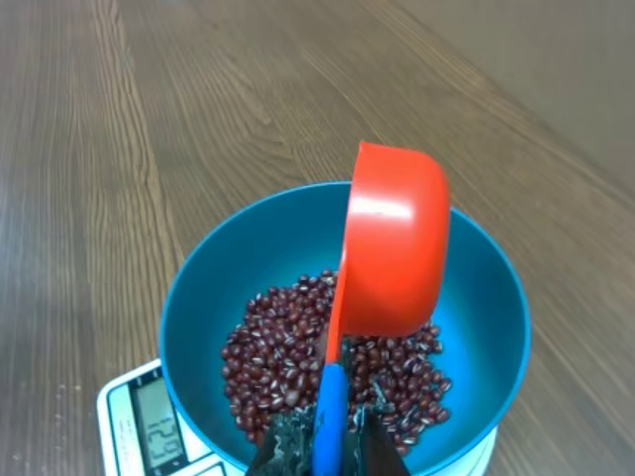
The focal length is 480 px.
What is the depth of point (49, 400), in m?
0.304
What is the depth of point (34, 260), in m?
0.382
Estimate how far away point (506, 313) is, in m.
0.227
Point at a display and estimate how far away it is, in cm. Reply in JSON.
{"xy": [159, 422], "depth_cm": 27.6}
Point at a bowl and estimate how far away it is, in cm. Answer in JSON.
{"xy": [274, 243], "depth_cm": 28.3}
